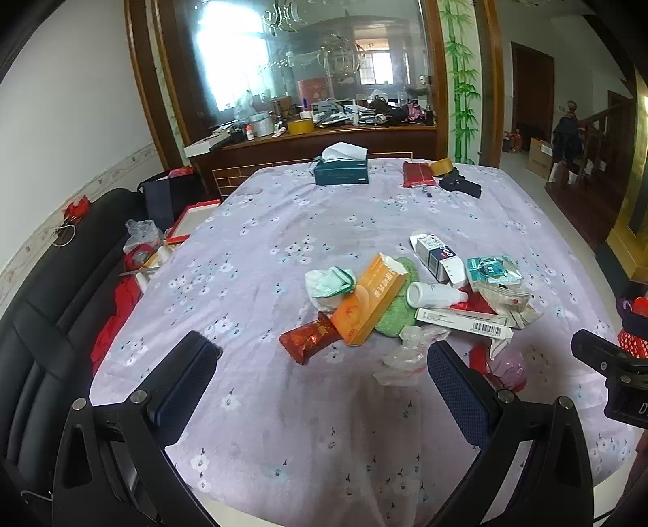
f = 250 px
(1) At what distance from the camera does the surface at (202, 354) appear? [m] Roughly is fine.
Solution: ~0.09 m.
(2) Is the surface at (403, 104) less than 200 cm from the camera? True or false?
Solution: True.
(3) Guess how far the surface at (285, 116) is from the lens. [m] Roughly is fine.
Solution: ~0.98 m.
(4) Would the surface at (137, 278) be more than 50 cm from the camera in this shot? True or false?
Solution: True.
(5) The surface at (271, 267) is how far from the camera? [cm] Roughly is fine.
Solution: ~43 cm.
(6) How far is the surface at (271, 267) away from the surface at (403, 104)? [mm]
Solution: ~885 mm.
